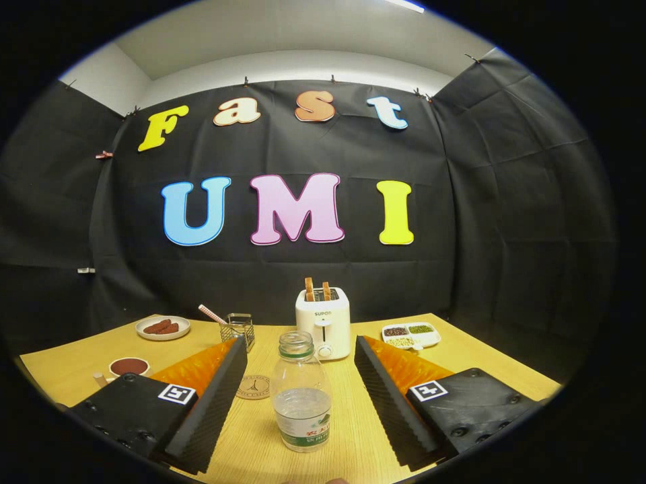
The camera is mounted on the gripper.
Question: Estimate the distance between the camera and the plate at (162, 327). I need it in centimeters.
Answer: 51.6 cm

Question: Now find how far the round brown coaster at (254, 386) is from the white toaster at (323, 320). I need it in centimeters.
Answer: 21.2 cm

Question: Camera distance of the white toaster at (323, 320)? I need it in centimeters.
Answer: 43.8 cm

